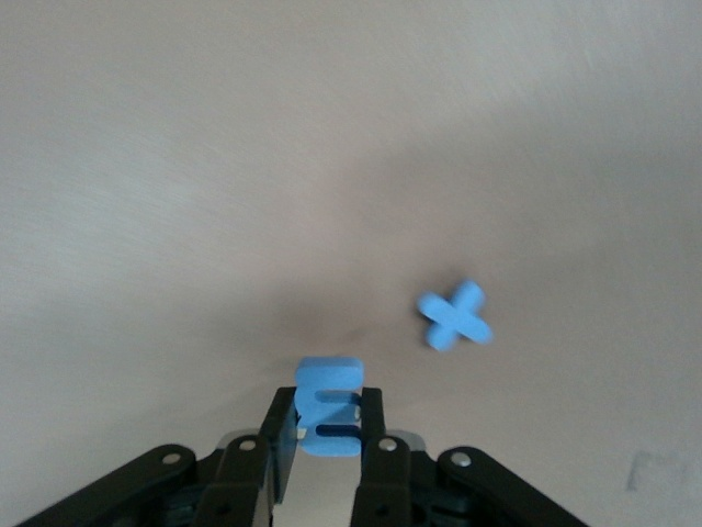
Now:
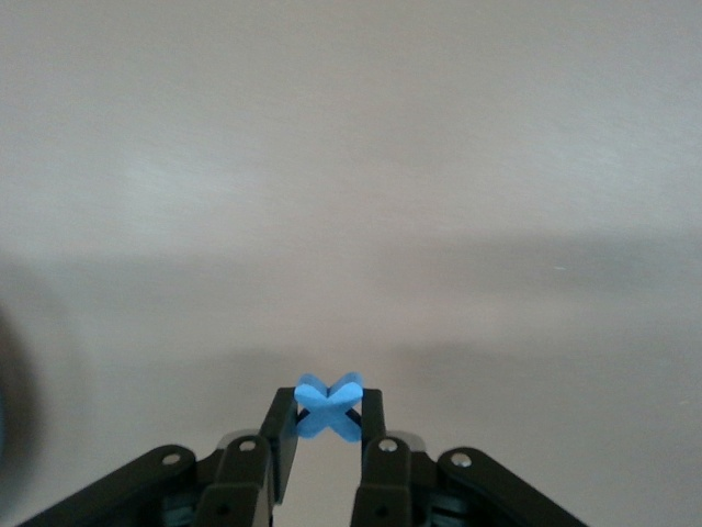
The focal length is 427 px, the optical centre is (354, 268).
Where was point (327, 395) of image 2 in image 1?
moved
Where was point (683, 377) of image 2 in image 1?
[579, 24]
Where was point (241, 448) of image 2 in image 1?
on the gripper
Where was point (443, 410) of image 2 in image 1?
[275, 200]
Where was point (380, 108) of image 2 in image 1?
out of view
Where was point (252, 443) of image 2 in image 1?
on the gripper
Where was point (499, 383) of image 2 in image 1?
[333, 134]
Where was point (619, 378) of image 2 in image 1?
[491, 62]
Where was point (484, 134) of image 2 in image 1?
out of view
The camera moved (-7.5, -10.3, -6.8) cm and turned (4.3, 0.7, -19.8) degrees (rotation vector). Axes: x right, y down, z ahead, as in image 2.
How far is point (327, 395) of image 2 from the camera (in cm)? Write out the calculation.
Same point in image 1: it moved, so can't triangulate
Depth by eye ≈ 14.9 cm
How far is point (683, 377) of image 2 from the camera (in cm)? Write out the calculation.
Same point in image 1: (579, 24)
Lens distortion: small
Without the rotation = (579, 24) rotated by (-4.3, -0.7, 19.8) degrees = (627, 151)
Parallax in y = 151 - 377 = -226 px
Pixels from centre = 151 - 268 = -117 px
Depth = (focal length × move down - pixels from centre × move ahead) / parallax = (427 × (-10.3) - (-117) × (-6.8)) / (-226) = (-4398.1 - 795.6) / (-226) = -5193.7 / (-226) = 23.0 cm
